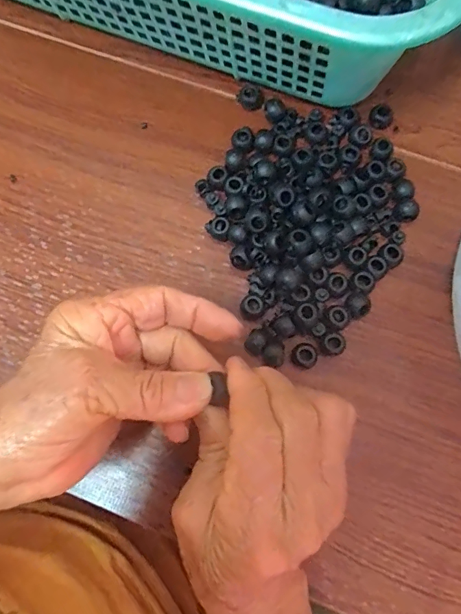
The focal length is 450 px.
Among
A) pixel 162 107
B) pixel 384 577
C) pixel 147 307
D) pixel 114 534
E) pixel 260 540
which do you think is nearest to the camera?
pixel 260 540

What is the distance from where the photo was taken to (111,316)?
0.204 m

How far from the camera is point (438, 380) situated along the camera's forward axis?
27.3 cm

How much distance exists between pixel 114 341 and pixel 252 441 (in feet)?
0.266

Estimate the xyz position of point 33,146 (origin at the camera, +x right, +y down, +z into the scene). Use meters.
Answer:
(-0.139, -0.113, 0.314)

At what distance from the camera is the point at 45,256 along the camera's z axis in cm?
29.8

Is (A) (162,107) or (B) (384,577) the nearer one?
(B) (384,577)

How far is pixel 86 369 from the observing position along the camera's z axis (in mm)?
187

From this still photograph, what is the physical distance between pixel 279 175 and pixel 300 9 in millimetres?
96

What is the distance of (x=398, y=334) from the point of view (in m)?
0.281

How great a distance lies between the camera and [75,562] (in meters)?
0.261

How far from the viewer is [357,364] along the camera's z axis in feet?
0.913

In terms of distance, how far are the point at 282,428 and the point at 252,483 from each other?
0.025m

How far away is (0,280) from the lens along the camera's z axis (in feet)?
0.969

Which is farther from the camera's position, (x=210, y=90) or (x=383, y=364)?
(x=210, y=90)

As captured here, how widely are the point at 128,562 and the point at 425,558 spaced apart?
178mm

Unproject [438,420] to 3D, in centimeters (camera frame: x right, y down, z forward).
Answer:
(12.5, 6.8, 26.8)

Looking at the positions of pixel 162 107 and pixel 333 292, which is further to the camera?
pixel 162 107

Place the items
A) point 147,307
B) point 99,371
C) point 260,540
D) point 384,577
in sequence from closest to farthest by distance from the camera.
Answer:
point 260,540 < point 99,371 < point 147,307 < point 384,577

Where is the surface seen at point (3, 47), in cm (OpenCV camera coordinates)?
(-17.0, -19.4, 33.4)

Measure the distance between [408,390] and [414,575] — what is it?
4.05 inches

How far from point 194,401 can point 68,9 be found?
29.4 cm

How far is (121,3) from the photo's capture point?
282 millimetres
